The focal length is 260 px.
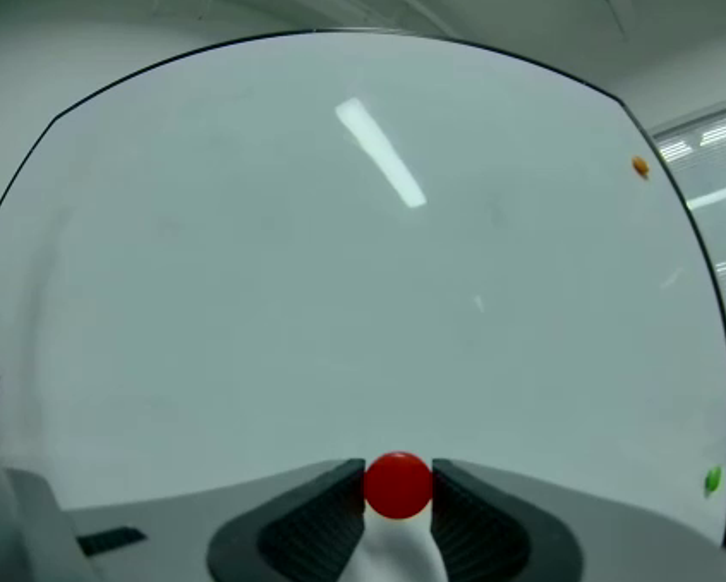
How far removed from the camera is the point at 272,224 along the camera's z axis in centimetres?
18.2

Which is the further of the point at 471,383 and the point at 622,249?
the point at 622,249

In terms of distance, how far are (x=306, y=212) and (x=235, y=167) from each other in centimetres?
8.5

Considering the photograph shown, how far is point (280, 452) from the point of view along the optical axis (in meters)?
0.13

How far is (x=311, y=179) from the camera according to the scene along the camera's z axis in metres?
0.20

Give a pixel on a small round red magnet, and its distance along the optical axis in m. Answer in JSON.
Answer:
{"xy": [400, 485], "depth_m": 0.088}

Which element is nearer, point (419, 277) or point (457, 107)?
point (419, 277)

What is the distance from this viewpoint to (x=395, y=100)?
0.24m

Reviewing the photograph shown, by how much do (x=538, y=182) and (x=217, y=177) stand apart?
27.8 centimetres

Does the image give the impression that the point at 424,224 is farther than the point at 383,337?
Yes

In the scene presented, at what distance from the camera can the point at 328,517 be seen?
0.07 metres

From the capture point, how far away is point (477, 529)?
54 millimetres

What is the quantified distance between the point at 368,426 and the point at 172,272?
172 millimetres

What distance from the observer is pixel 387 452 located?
0.412 feet

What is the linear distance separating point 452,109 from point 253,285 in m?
0.26

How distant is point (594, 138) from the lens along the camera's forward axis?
239mm

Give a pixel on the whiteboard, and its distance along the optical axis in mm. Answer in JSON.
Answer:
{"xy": [363, 284], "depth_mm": 163}

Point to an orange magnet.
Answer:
(641, 167)

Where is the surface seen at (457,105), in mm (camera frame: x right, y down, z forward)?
(93, -201, 240)

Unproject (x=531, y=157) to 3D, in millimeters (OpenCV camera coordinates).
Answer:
(159, -138, 212)
